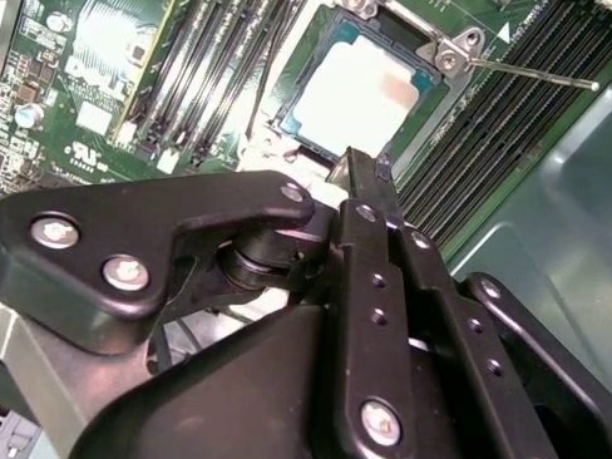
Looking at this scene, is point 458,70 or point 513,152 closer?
point 458,70

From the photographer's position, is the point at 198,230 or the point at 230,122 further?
the point at 230,122

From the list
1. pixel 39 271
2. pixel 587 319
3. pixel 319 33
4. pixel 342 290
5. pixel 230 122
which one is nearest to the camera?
pixel 39 271

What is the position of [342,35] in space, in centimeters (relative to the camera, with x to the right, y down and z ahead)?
(1.5, -7.7, 19.4)

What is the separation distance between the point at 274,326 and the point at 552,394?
2.40 inches

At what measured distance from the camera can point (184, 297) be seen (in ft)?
0.326

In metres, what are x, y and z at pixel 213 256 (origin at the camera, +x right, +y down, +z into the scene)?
(-0.020, 0.006, 0.107)

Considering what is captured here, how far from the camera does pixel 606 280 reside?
0.171 meters

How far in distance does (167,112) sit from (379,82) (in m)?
0.092

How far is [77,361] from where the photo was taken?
0.222 feet

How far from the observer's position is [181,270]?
9.8 centimetres

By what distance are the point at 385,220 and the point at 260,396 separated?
0.070m

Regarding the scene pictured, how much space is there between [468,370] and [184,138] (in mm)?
173

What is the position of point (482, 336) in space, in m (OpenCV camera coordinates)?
(0.033, 0.020, 0.091)

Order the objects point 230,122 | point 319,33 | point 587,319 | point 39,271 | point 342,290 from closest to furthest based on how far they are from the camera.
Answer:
point 39,271 → point 342,290 → point 587,319 → point 319,33 → point 230,122

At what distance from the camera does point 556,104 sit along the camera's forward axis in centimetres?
20.9

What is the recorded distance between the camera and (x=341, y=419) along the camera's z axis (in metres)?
0.062

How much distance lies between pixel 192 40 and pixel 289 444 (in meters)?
0.177

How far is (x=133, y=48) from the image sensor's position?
0.205m

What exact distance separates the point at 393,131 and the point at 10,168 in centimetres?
18.0

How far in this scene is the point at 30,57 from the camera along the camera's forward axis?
20.8cm

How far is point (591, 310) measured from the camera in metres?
0.170
